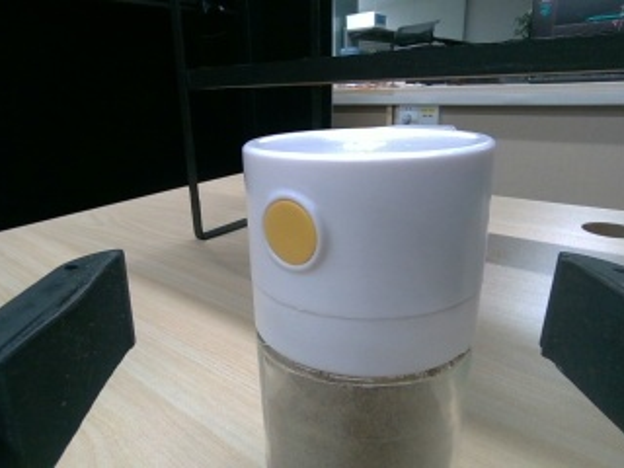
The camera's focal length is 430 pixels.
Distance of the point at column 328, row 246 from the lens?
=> About 86 mm.
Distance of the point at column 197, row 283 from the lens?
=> About 349 mm.
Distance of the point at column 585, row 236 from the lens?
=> About 428 mm.
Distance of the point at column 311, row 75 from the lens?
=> About 304 mm.
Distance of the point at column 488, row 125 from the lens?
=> About 1595 mm.
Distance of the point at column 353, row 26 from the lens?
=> About 5400 mm.
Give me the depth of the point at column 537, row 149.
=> About 1521 mm.
